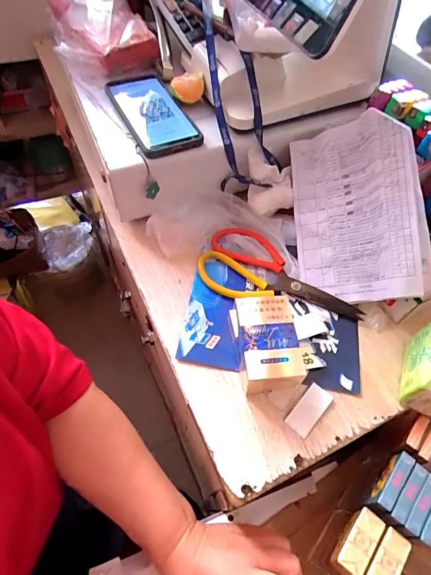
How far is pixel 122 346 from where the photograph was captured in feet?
3.982

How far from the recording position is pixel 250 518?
40.7 centimetres

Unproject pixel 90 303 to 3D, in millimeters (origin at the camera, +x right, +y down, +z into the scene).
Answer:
(-427, 56, 1209)

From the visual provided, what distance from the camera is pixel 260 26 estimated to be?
14.20 inches

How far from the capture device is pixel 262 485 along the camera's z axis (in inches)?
12.48

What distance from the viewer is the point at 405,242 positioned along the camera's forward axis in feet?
1.174

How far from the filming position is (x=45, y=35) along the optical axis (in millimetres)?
690

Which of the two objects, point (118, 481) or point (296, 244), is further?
point (296, 244)

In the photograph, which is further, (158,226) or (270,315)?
(158,226)

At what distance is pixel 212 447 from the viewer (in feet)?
1.090

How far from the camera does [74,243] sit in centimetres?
116.8

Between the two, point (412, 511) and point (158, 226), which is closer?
point (412, 511)

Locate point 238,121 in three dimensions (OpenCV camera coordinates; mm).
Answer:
(28, -198, 422)

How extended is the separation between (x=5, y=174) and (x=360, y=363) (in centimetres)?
110.3

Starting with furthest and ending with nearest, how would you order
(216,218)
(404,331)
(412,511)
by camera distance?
1. (216,218)
2. (404,331)
3. (412,511)

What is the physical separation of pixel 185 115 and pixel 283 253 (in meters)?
0.212

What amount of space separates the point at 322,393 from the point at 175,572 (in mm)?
218

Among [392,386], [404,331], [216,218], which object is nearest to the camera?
[392,386]

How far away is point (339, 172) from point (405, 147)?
0.261 ft

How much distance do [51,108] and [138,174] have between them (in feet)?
1.685

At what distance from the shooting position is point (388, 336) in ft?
1.329

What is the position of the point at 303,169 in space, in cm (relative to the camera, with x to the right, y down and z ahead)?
(11.3, -15.2, 45.4)

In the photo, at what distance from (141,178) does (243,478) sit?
1.082ft
